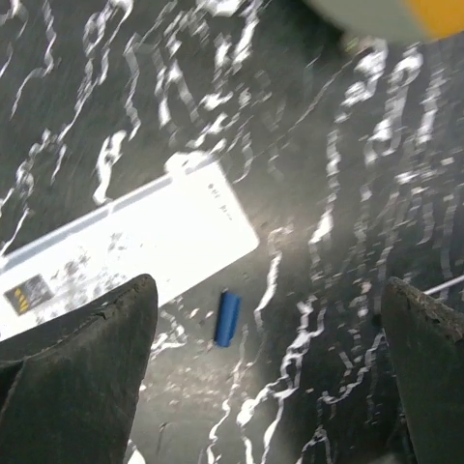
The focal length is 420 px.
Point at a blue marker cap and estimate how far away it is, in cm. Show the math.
Position in the image: (226, 317)
Endpoints: (223, 347), (231, 292)
Size in pixels = sqrt((231 - 223)**2 + (347 - 292)**2) = 56 px
Actual size ~ 4.2 cm
Distance from the camera = focal length * actual size / size in pixels = 420 * 4.2 / 56 = 31.5 cm
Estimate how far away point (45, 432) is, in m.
0.08
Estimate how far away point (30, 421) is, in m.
0.07
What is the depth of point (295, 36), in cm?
34.8
